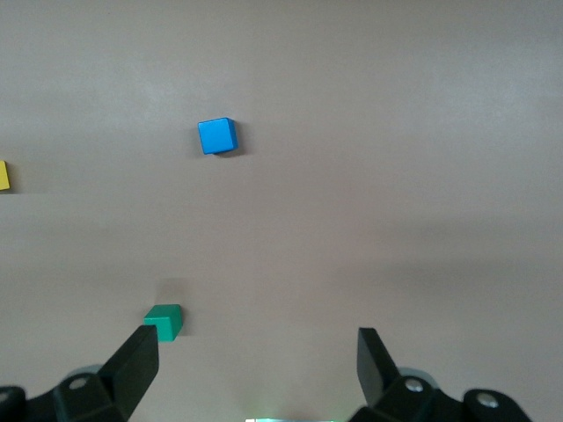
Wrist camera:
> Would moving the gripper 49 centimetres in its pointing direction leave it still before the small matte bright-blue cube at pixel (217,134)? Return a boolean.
False
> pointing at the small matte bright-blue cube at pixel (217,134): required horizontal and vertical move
Left: 8.8 centimetres, up: 13.8 centimetres.
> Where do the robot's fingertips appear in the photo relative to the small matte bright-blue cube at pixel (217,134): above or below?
Below.
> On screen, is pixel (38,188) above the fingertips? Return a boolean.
True.
